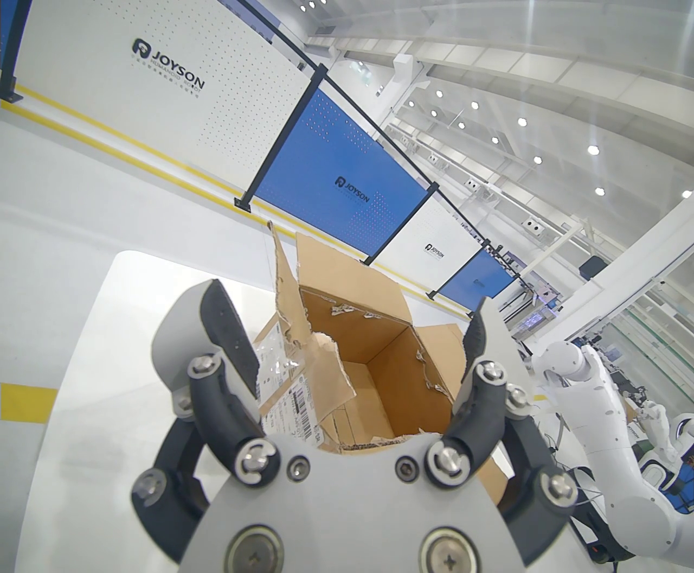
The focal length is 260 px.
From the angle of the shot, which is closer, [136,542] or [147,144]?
[136,542]

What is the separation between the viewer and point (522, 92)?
6.31m

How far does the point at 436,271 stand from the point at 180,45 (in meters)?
3.19

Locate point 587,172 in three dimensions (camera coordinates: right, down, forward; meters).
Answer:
(5.992, -2.936, 6.252)

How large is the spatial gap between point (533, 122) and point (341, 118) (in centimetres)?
732.6

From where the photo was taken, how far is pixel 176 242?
137.2 centimetres

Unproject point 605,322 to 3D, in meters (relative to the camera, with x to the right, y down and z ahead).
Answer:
(5.293, 0.757, 5.139)

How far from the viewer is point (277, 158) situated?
1968 mm

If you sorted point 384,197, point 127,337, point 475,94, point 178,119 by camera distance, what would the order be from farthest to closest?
1. point 475,94
2. point 384,197
3. point 178,119
4. point 127,337

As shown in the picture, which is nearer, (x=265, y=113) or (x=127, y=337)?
(x=127, y=337)

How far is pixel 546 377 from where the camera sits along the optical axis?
0.59 metres

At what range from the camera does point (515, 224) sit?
703.4cm

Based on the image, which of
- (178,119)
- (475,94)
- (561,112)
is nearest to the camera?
(178,119)

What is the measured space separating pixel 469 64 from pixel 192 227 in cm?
851.6

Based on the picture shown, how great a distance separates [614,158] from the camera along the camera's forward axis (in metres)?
5.58

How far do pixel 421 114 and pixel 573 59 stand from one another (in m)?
4.27

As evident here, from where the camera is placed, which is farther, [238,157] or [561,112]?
[561,112]

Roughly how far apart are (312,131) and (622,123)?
7447 mm

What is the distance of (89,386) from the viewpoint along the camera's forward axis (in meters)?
0.27

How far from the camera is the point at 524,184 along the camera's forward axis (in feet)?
24.15

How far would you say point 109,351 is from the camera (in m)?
0.31

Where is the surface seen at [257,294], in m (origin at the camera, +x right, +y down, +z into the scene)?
(-0.214, 0.017, 0.569)

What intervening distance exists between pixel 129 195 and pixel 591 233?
8.65m
